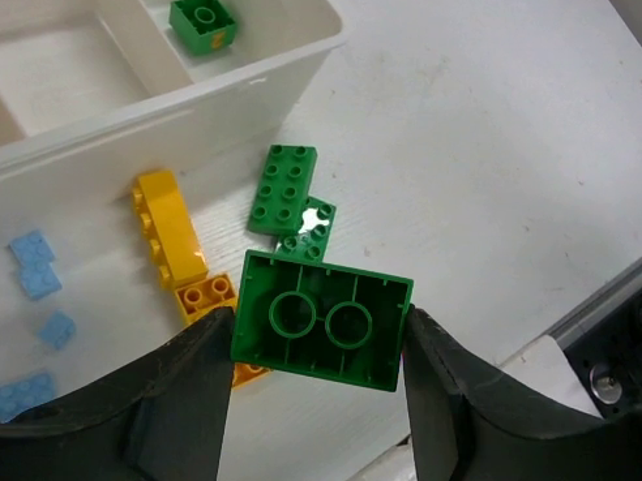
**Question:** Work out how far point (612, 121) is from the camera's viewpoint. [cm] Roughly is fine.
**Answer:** ~50cm

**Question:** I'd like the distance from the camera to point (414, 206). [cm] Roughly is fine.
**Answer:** ~38cm

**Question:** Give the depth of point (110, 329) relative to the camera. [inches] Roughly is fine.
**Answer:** ~11in

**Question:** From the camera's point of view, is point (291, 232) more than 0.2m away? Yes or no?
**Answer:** Yes

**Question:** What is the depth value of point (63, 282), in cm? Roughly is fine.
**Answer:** ~28cm

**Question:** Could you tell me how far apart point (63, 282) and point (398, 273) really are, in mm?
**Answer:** ~208mm

